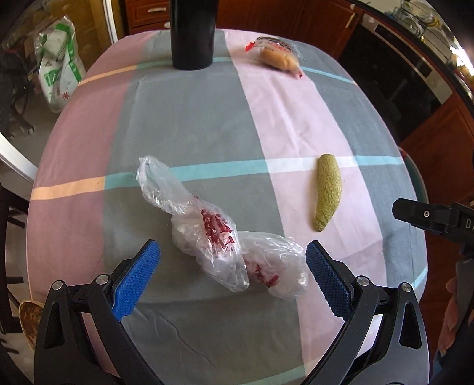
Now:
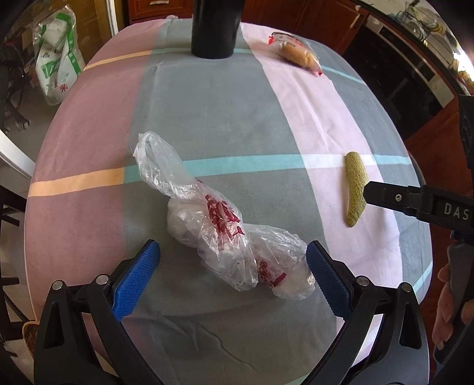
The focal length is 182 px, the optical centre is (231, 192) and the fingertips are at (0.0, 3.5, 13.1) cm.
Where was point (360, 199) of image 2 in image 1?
[328, 203]
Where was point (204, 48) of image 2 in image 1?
[182, 60]
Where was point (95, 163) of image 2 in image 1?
[85, 172]
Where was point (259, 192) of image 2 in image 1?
[217, 197]
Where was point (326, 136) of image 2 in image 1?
[297, 139]
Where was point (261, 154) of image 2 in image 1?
[223, 161]
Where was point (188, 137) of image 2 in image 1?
[158, 149]
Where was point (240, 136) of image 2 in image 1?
[205, 144]
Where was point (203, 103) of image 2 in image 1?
[175, 115]
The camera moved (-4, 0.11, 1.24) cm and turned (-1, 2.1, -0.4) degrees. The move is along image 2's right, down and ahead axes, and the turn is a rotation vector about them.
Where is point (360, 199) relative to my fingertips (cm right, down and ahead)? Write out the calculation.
Same point in image 1: (328, 203)
Lens distortion: too large to triangulate
Depth by eye ≈ 14.7 cm
Right of the camera ≈ 12.7 cm
Down from the camera ≈ 0.7 cm
From the fingertips = (right, down, depth) - fingertips = (12.7, 0.7, 14.7) - (0.0, 3.5, 13.1) = (12.7, -2.8, 1.6) cm
Between the fingers? no
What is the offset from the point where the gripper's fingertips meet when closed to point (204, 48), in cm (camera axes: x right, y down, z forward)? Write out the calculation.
Same point in image 1: (182, 60)
Lens distortion: too large to triangulate
Depth by eye ≈ 18.8 cm
Right of the camera ≈ -3.7 cm
Down from the camera ≈ -19.5 cm
From the fingertips = (right, down, depth) - fingertips = (-3.7, -19.5, 18.8) - (0.0, 3.5, 13.1) = (-3.7, -23.0, 5.7) cm
Between the fingers? no
